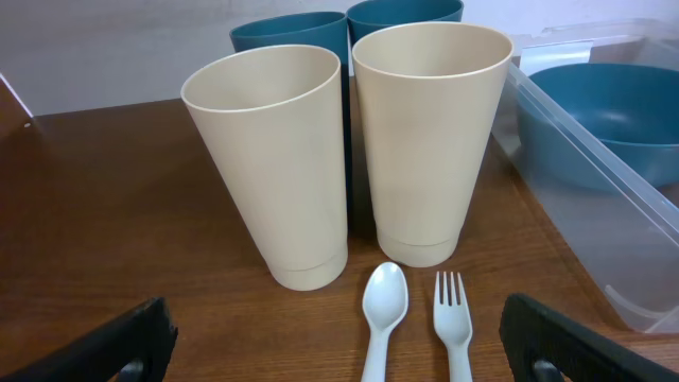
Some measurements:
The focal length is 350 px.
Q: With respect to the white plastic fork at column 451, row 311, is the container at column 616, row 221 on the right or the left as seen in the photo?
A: right
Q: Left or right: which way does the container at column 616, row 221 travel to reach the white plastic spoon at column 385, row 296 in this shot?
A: left
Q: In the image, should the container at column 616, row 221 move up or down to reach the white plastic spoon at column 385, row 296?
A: down
